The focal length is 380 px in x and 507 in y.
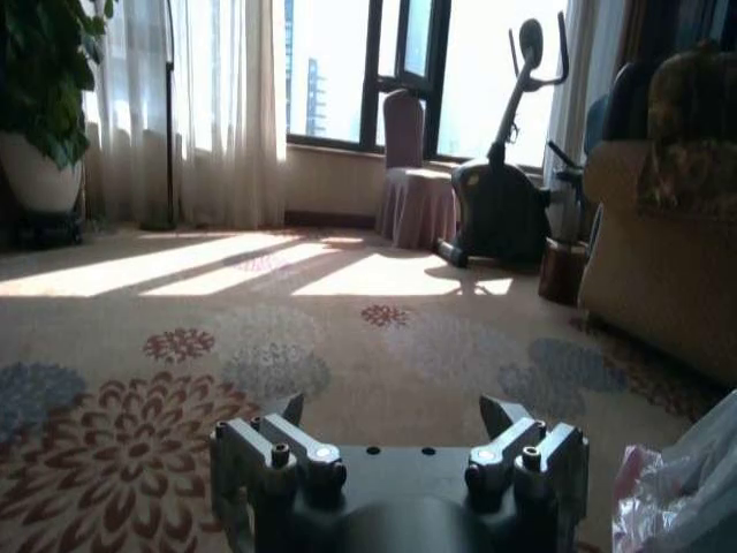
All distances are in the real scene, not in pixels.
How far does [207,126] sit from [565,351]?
2467 mm

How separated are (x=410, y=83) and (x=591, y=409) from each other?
2.686m

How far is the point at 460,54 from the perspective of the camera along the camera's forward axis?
3.372 meters

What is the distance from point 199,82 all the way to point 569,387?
259.7cm

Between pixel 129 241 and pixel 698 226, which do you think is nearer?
pixel 698 226

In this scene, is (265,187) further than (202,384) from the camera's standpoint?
Yes

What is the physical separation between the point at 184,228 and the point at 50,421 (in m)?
1.791

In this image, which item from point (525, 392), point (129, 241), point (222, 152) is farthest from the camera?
point (222, 152)

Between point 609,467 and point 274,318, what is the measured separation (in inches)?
46.50

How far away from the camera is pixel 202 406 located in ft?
3.280

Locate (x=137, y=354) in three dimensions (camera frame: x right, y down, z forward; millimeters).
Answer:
(-743, 172, 1173)

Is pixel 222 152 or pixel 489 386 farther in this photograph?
pixel 222 152

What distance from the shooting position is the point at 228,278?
183.0 cm

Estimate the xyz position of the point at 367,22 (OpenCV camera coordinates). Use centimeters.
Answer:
(-4.4, -162.0, 310.8)

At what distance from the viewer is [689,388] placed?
1402mm

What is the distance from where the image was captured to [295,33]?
2.874 m

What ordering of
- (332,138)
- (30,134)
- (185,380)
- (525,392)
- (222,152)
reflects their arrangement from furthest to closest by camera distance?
(332,138)
(222,152)
(30,134)
(525,392)
(185,380)

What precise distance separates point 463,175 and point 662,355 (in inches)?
54.40

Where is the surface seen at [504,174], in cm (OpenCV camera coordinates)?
(92.6, -56.4, 262.6)

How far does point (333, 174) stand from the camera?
121.44 inches

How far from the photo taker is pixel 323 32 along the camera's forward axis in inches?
117.03

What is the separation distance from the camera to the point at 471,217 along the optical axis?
8.617 ft

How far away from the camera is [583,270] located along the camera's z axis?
6.749ft
